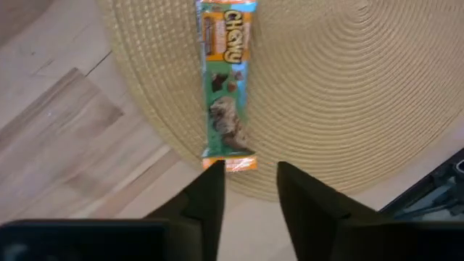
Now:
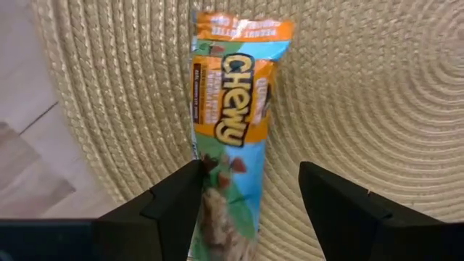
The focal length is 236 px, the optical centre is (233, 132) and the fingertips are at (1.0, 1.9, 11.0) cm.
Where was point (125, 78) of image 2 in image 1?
[155, 32]
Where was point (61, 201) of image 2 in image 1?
[114, 123]
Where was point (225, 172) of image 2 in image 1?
[233, 80]
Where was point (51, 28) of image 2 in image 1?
[107, 1]
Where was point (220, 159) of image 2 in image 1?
[228, 73]
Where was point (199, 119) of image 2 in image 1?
[212, 52]
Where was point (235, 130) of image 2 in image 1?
[236, 53]
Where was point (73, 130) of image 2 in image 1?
[122, 69]
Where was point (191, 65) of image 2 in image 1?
[202, 19]
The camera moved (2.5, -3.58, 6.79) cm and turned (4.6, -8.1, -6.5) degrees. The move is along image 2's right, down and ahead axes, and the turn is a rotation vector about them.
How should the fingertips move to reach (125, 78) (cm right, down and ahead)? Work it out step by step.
Match in image 1: (155, 32)
Lens distortion: small
Corrected for the turn = (155, 32) rotated by (-4.6, 8.1, 6.5) degrees = (202, 51)
Shift in x = 202 - 125 = 77 px
Pixels from centre = 202 - 233 = -31 px
Depth = (focal length * move right - pixels from centre * move ahead) / shift = (236 * 2.5 - (-31) * 6.79) / 77 = (590 - (-210.49)) / 77 = 800.49 / 77 = 10.4 cm
Right of the camera = (x - centre x) * depth / focal length = (125 - 233) * 10.4 / 236 = -4.8 cm
Down from the camera = (y - centre y) * depth / focal length = (78 - 132) * 10.4 / 236 = -2.4 cm
From the fingertips = (right, down, depth) - fingertips = (-4.8, -2.4, 10.4) - (1.0, 1.9, 11.0) = (-5.8, -4.3, -0.6) cm
Between the fingers? no
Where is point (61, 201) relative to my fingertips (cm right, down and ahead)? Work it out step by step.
Match in image 1: (114, 123)
Lens distortion: small
Corrected for the turn = (114, 123) rotated by (-4.6, 8.1, 6.5) degrees = (154, 131)
Shift in x = 154 - 61 = 93 px
Pixels from centre = 154 - 233 = -79 px
Depth = (focal length * move right - pixels from centre * move ahead) / shift = (236 * 2.5 - (-79) * 6.79) / 93 = (590 - (-536.41)) / 93 = 1126.41 / 93 = 12.1 cm
Right of the camera = (x - centre x) * depth / focal length = (61 - 233) * 12.1 / 236 = -8.8 cm
Down from the camera = (y - centre y) * depth / focal length = (201 - 132) * 12.1 / 236 = 3.5 cm
From the fingertips = (right, down, depth) - fingertips = (-8.8, 3.5, 12.1) - (1.0, 1.9, 11.0) = (-9.8, 1.6, 1.1) cm
Between the fingers? no
